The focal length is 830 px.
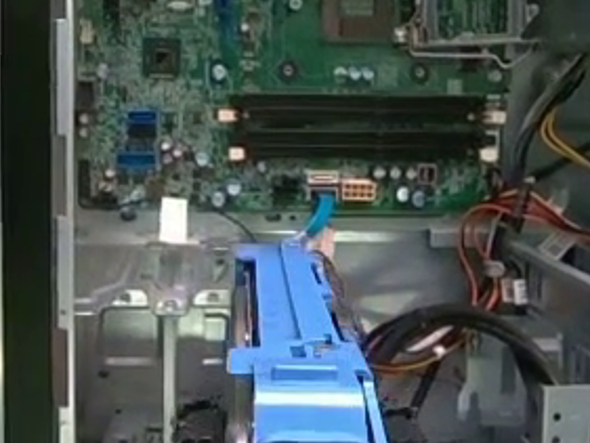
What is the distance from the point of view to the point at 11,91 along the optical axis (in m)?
0.302

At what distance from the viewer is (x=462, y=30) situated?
1.562ft

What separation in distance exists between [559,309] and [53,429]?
246 mm

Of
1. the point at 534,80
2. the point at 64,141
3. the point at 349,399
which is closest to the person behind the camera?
the point at 349,399

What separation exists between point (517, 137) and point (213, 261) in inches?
7.76

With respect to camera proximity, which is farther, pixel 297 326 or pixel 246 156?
pixel 246 156

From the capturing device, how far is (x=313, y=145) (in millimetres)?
473

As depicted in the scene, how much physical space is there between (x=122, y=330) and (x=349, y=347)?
36.2 cm

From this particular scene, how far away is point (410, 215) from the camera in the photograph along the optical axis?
501 millimetres

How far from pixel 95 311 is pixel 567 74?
0.972 feet

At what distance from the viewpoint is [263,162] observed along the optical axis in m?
0.473

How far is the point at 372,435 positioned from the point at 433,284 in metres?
0.388

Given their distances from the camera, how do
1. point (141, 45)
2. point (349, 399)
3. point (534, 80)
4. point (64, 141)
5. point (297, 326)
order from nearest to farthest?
point (349, 399), point (297, 326), point (64, 141), point (141, 45), point (534, 80)

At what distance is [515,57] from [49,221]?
0.283 metres

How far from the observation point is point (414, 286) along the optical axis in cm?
51.1

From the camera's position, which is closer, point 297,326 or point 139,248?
point 297,326

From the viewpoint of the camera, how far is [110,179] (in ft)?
1.519

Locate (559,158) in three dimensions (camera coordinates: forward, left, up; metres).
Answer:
(0.506, -0.157, 0.038)

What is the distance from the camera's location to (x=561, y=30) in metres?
0.425

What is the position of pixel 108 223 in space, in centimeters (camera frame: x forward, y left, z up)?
(47.4, 10.8, -0.1)

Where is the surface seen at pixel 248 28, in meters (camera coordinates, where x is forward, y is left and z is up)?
(0.463, 0.026, 0.109)

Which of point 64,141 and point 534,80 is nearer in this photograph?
point 64,141

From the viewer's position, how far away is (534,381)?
409mm
